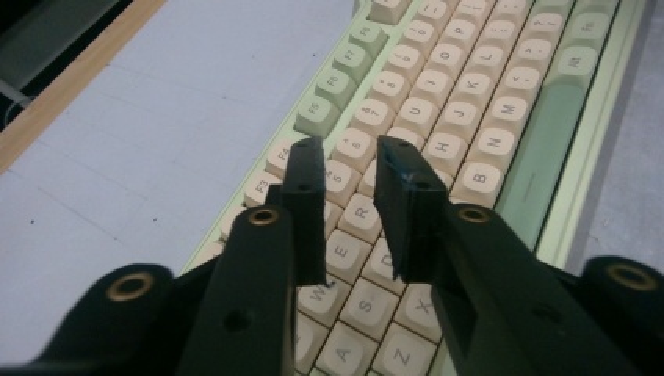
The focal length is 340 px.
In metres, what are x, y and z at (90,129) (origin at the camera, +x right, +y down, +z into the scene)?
(-0.197, -0.048, 0.275)

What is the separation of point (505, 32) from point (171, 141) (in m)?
0.220

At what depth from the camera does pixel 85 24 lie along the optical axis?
1.328 meters

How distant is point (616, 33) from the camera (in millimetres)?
165

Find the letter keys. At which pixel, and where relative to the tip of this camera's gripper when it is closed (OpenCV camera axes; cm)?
[472,94], offset (6.1, -3.9, 5.1)

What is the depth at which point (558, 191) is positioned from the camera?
137mm

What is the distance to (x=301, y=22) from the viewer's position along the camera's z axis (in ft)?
0.884

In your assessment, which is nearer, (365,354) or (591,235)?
(365,354)

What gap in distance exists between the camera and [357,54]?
0.591 ft

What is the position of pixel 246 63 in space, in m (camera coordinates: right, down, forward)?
(-0.066, -0.097, 0.263)

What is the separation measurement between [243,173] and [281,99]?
60 millimetres

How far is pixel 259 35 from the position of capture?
0.905ft

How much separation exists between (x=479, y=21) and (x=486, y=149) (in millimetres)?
83

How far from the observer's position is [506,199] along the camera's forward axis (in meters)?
0.134

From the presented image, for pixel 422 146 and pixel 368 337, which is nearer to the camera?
pixel 368 337

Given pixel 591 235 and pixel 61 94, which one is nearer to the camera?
pixel 591 235

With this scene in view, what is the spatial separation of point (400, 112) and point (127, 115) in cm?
22.5

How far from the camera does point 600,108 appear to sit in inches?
5.90
